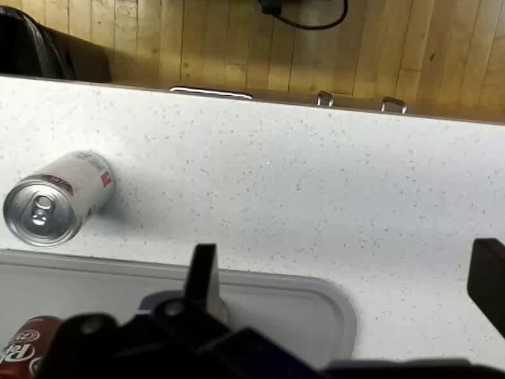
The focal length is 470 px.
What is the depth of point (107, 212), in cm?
45.4
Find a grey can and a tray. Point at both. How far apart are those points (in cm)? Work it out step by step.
Grey can: at (58, 197), depth ≈ 34.7 cm
Tray: at (7, 285), depth ≈ 47.6 cm
Gap across the image ≈ 13.5 cm
Depth gap = 47.6 − 34.7 = 12.9 cm
Distance = √(gap across the image² + depth gap²) = √(13.5² + 12.9²) = 18.7 cm
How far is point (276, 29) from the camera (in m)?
1.18
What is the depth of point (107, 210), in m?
0.45
